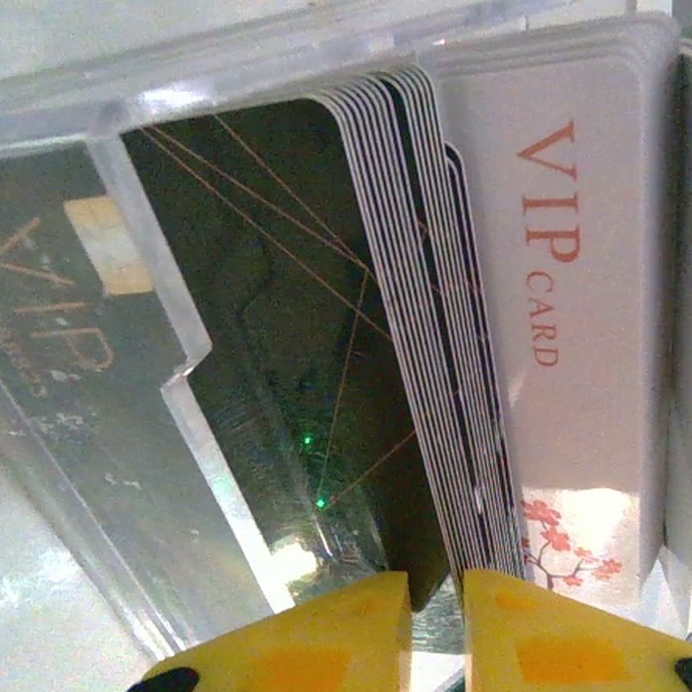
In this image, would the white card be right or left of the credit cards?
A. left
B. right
B

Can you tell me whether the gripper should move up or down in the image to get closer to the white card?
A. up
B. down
A

